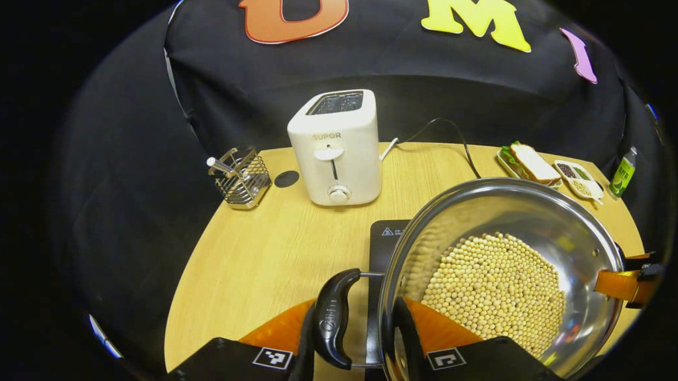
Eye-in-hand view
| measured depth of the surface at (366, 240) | 28.3 cm |
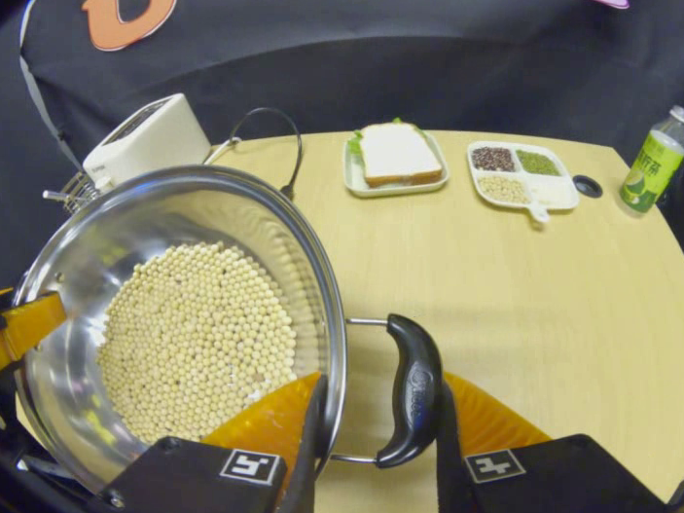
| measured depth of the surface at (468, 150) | 43.7 cm |
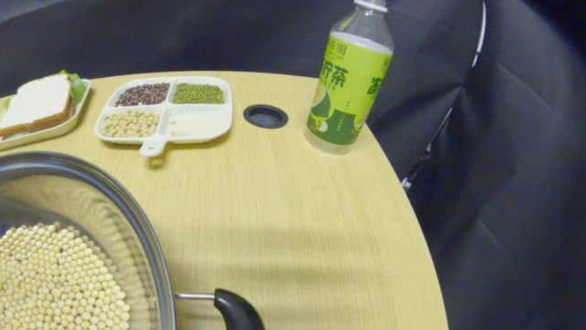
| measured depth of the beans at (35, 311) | 11.8 cm |
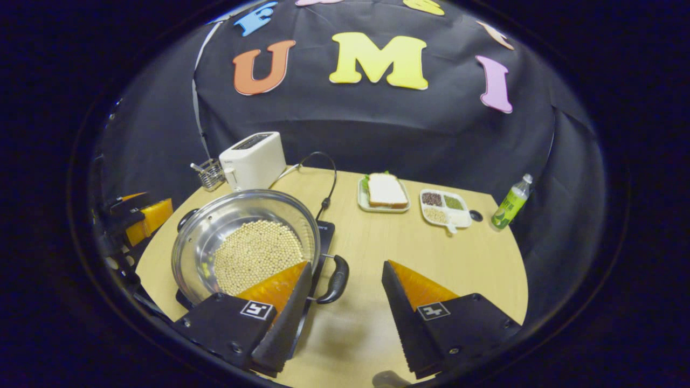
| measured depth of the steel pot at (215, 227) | 26.0 cm |
